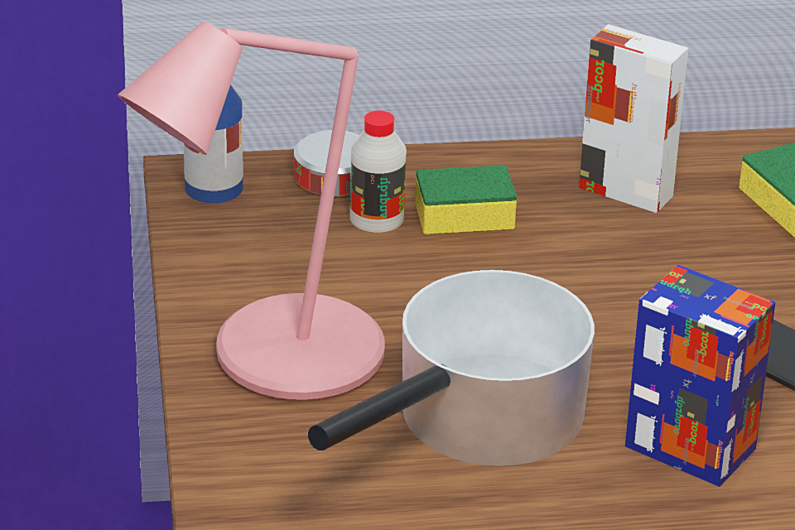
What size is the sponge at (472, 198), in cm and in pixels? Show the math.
True size ~ 10.3 cm
Endpoints: (415, 202), (516, 196)
Size in pixels = sqrt((516 - 415)**2 + (202 - 196)**2) = 101 px
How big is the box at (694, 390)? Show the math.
True size ~ 17.5 cm
Endpoints: (684, 471), (710, 278)
Size in pixels = sqrt((710 - 684)**2 + (471 - 278)**2) = 195 px
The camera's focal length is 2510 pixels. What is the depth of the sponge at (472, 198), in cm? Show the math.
Distance = focal length * true size / size in pixels = 2510 * 10.3 / 101 = 256.0 cm
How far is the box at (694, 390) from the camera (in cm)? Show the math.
Distance = focal length * true size / size in pixels = 2510 * 17.5 / 195 = 225.3 cm
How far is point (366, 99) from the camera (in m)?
2.942
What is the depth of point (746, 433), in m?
2.199
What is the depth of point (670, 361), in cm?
215.5
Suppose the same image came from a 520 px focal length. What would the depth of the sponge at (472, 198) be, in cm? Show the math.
Distance = focal length * true size / size in pixels = 520 * 10.3 / 101 = 53.0 cm
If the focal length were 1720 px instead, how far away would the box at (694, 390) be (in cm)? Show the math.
Distance = focal length * true size / size in pixels = 1720 * 17.5 / 195 = 154.4 cm
